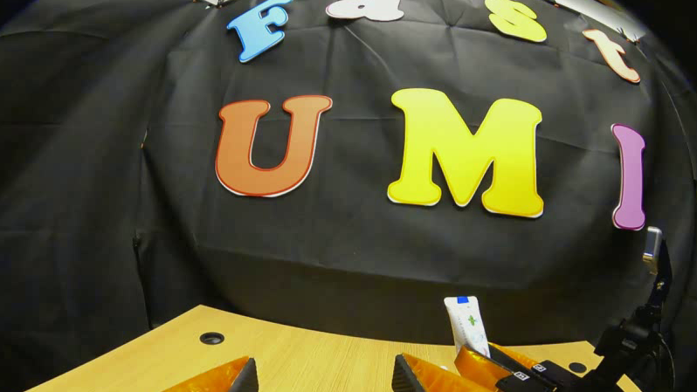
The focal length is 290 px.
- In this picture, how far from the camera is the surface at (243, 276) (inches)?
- Estimated at 21.2 inches.
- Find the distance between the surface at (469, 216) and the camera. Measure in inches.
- About 19.3 inches.
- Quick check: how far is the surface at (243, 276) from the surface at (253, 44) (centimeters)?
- Looks like 70.9 centimeters.
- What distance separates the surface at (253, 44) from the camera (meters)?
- Estimated at 0.663 meters.
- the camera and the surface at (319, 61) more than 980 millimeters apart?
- No
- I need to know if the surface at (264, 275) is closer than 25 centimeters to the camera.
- No
